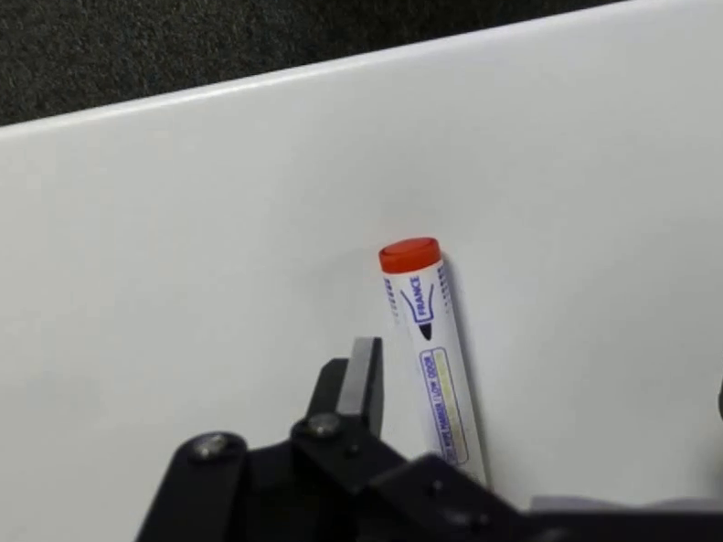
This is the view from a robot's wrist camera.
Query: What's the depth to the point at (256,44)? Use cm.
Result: 118.1
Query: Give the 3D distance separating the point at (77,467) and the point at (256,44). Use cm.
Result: 104.6
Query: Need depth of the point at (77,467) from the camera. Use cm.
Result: 24.3
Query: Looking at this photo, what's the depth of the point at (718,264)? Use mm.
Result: 216
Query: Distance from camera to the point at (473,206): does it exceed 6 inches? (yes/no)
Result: Yes
